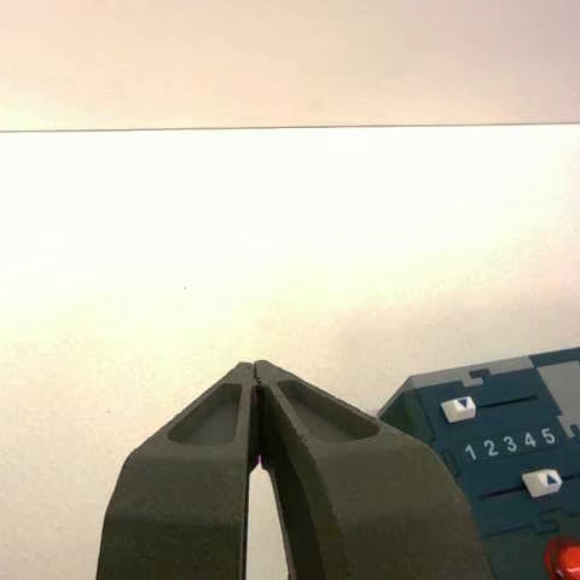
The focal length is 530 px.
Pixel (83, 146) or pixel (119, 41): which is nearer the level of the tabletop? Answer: pixel (83, 146)
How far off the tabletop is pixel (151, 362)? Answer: 0.0 centimeters
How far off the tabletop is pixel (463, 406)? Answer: 9.4 centimeters
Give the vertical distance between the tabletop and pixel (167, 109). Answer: 2.7 centimeters
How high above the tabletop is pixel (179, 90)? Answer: 5.3 centimeters
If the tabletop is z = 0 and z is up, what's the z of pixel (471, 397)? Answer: 8.8 centimeters
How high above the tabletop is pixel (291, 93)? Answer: 4.7 centimeters
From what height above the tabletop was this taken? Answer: 42.2 centimeters
